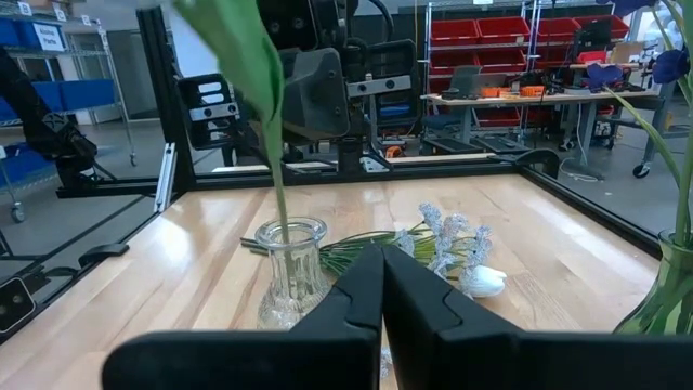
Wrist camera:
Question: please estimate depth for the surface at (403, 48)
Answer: Approx. 0.8 ft

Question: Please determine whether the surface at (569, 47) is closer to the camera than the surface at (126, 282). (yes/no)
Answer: No

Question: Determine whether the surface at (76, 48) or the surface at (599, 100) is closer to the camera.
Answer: The surface at (599, 100)

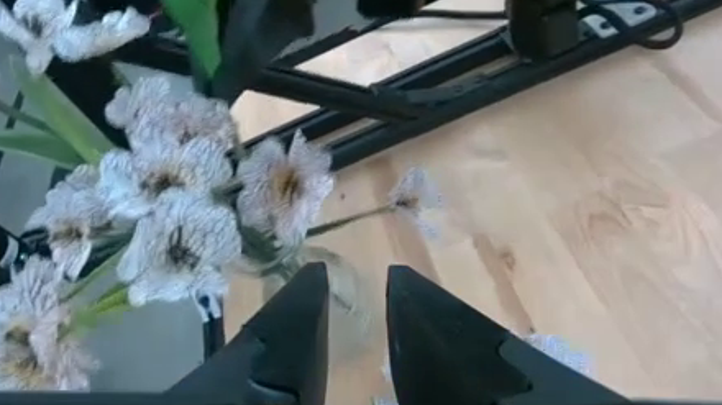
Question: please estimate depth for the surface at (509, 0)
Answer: Approx. 1.5 ft

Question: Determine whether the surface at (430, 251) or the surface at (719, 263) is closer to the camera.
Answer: The surface at (719, 263)

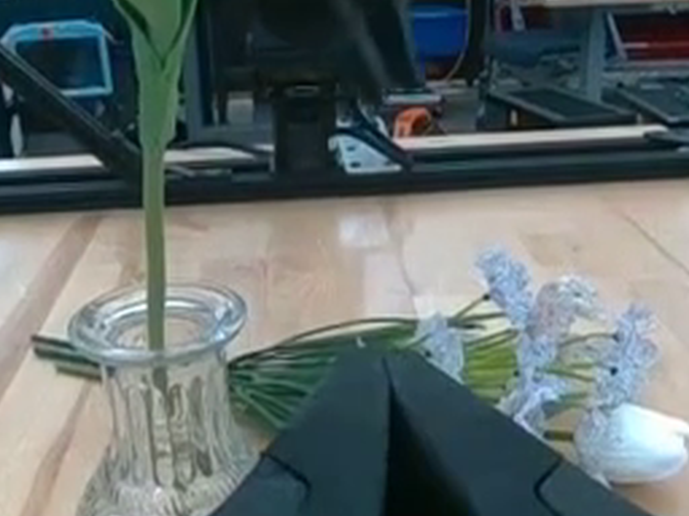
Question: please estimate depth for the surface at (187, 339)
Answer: Approx. 0.8 ft

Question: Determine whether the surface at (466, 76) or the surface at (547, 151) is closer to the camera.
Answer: The surface at (547, 151)

